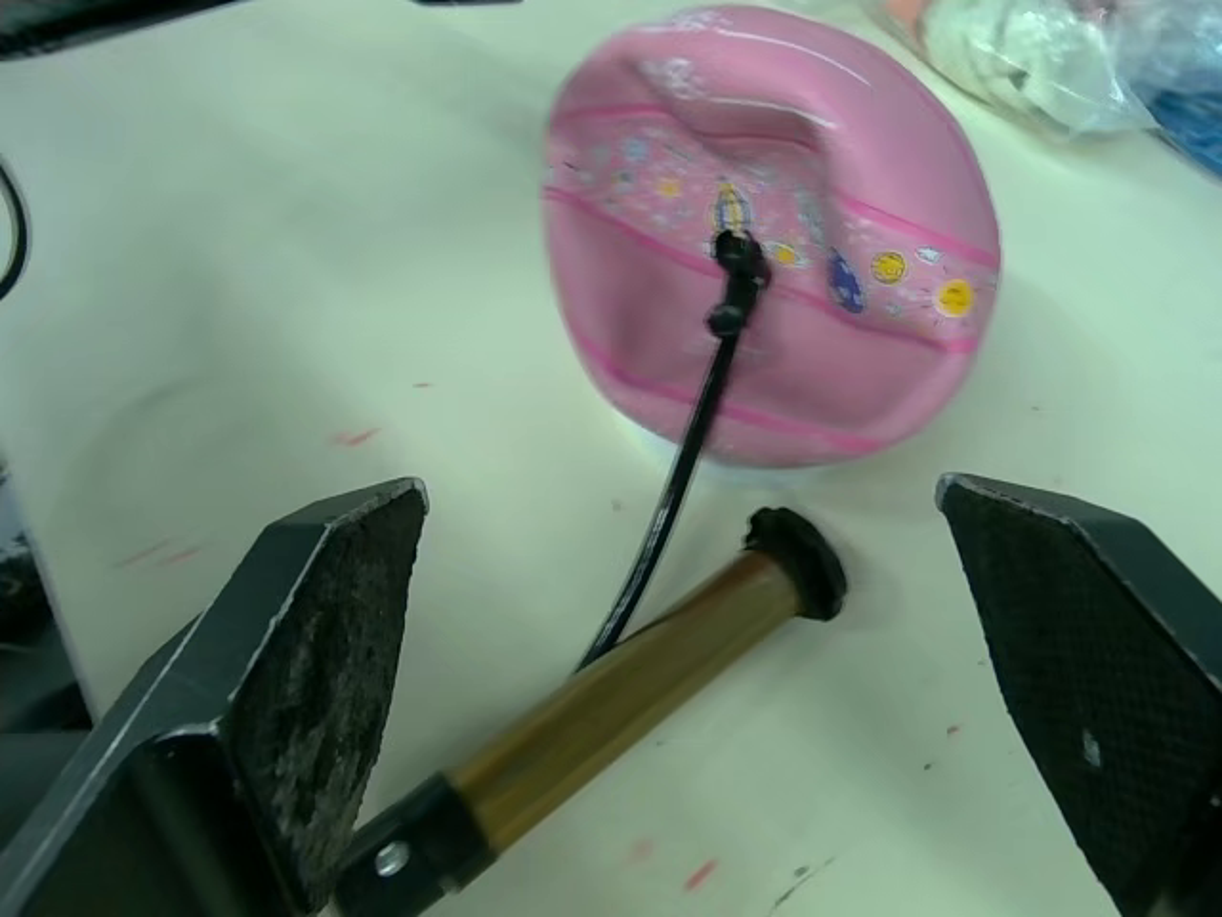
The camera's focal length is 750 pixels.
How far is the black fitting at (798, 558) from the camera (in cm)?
27.4
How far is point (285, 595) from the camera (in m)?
0.065
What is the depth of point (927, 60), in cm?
53.2
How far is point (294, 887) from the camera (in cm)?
6.4
